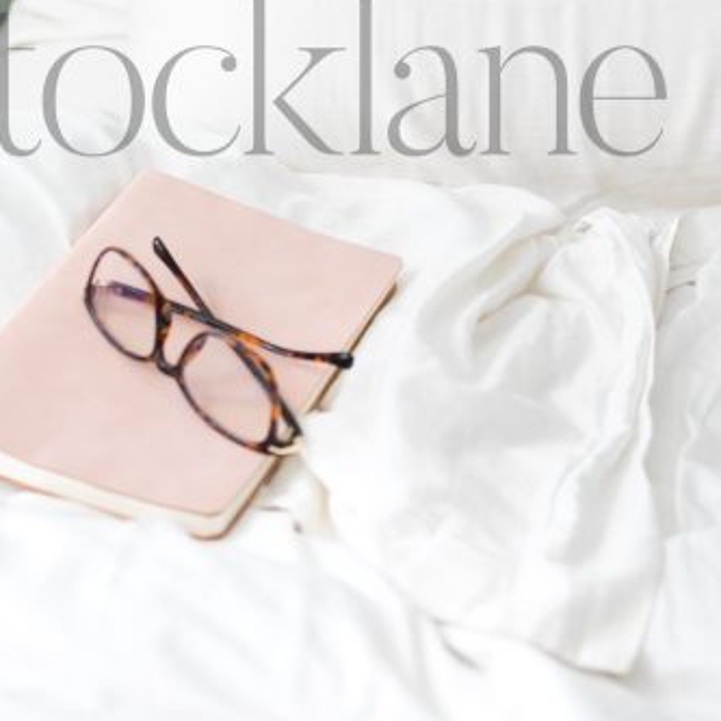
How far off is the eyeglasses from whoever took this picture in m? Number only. 1.26
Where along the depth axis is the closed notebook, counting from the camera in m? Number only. 1.23
